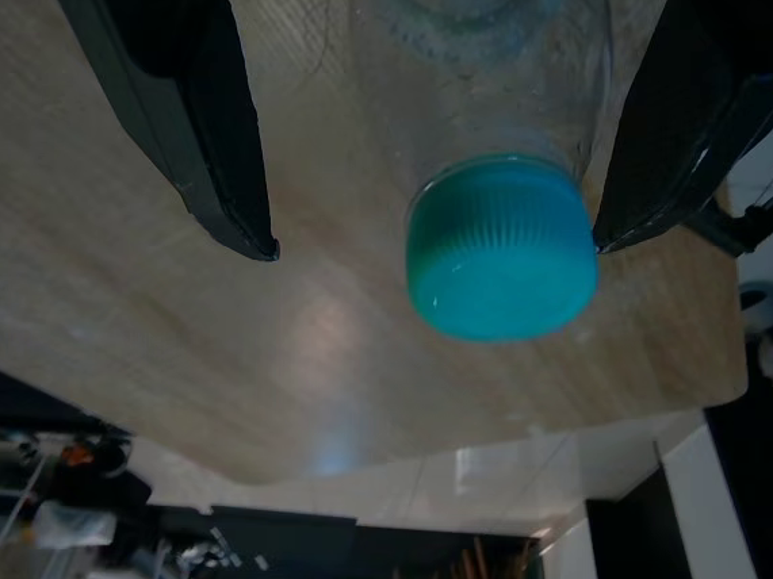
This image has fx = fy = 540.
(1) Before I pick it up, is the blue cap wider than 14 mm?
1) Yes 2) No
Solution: 1)
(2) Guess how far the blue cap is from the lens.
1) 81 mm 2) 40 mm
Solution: 1)
